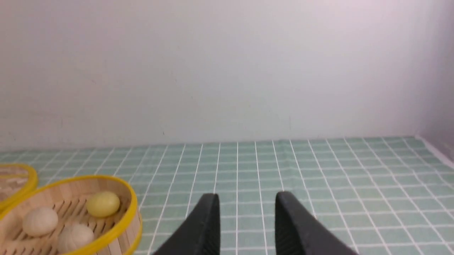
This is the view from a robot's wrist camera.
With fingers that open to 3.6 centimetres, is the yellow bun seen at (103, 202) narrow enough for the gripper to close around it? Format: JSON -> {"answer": false}
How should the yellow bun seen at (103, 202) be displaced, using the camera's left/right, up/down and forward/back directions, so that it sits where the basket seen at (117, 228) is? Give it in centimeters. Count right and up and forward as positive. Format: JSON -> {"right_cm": 4.8, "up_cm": -2.6, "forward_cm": -6.6}
